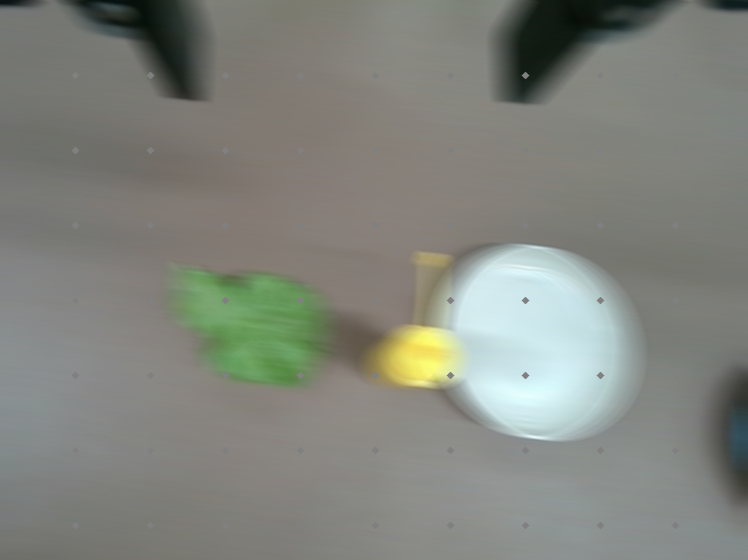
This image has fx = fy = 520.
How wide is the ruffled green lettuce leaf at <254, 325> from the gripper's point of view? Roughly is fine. 144 millimeters
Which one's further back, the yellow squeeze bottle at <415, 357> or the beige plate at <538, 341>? the beige plate
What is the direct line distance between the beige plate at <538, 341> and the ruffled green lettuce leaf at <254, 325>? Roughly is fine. 297 millimeters
